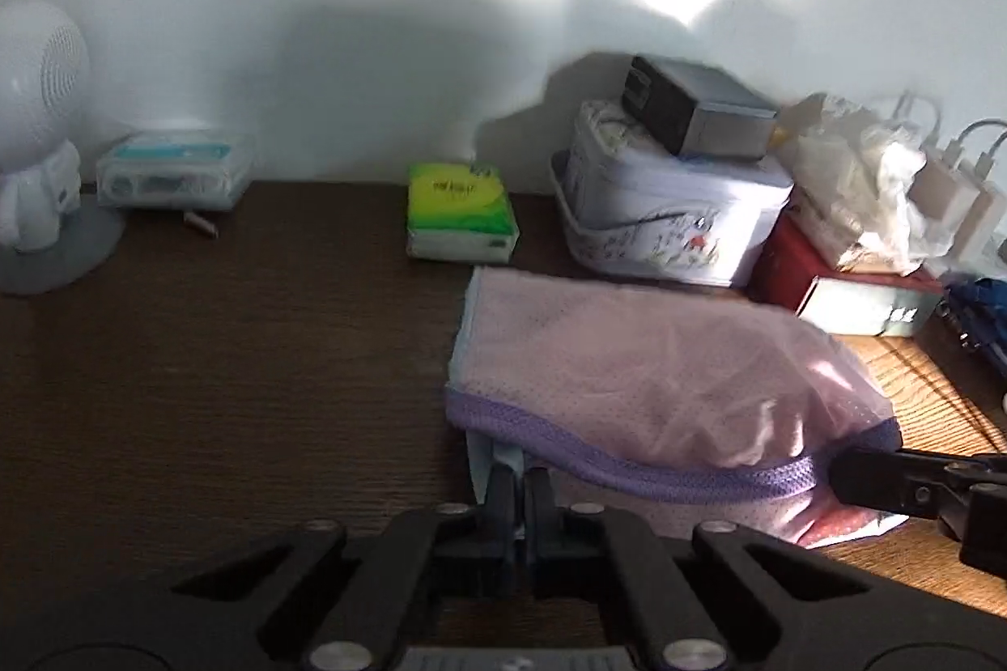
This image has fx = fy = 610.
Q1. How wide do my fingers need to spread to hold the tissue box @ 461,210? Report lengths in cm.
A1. 4.5 centimetres.

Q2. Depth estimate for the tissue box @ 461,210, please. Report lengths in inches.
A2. 10.0 inches.

